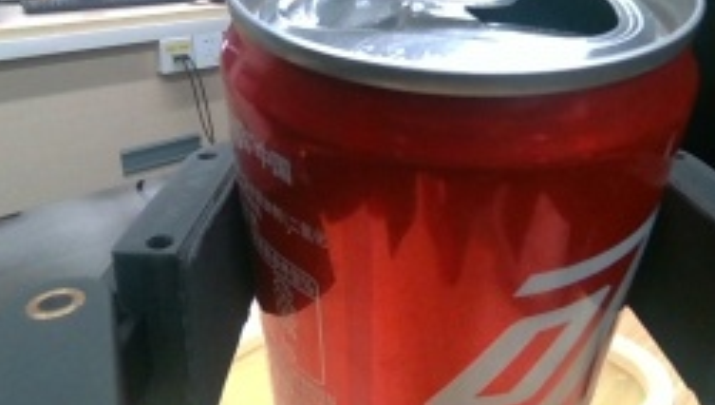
In the depth comparison of point (58, 232) and point (123, 141), the closer one is point (123, 141).
In the depth comparison of point (64, 55) and point (197, 92), the closer one is point (64, 55).
Going straight from point (123, 141) to point (197, 92) covers 0.22 meters.
Point (86, 95) has a depth from the camera of 1.42 meters.
The range from the camera to point (32, 186) is 1.43 meters.
Point (86, 72) appears at a camera distance of 1.40 meters.
Point (86, 95) lies at a distance from point (64, 55) of about 0.11 meters.
Straight-line distance, point (86, 72) to point (32, 186): 0.29 meters.
